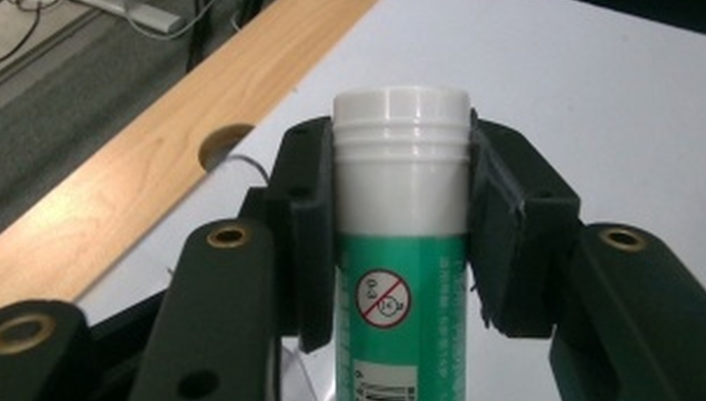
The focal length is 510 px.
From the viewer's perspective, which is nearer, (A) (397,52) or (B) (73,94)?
(A) (397,52)

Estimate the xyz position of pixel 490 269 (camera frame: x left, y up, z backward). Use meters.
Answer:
(-0.025, -0.012, -0.089)

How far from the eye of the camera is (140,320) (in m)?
0.076

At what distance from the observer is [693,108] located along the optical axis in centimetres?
32.9

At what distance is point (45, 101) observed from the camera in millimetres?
1436

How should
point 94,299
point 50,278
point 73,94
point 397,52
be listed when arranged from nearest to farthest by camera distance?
point 94,299 < point 50,278 < point 397,52 < point 73,94

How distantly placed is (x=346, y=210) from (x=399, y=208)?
0.035 feet

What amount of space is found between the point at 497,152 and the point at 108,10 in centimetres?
193.8

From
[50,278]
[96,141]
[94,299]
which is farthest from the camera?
[96,141]

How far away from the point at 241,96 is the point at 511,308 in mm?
339

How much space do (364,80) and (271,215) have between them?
0.292 meters

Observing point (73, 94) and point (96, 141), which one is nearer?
point (96, 141)

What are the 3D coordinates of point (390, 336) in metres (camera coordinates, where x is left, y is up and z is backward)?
(-0.007, -0.025, -0.091)

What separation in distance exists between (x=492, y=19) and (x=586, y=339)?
1.220ft

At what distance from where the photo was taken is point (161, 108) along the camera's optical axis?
0.384m

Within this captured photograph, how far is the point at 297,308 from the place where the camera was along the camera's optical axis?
0.085 metres

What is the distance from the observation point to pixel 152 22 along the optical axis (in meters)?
1.627

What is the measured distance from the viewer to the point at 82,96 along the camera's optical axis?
1445 mm

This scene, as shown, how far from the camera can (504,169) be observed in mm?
87

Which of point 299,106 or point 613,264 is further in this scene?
point 299,106

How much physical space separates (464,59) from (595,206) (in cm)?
14.9

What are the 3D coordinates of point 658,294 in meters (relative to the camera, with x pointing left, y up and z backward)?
(-0.040, -0.012, -0.065)

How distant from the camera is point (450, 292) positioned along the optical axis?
3.70 inches
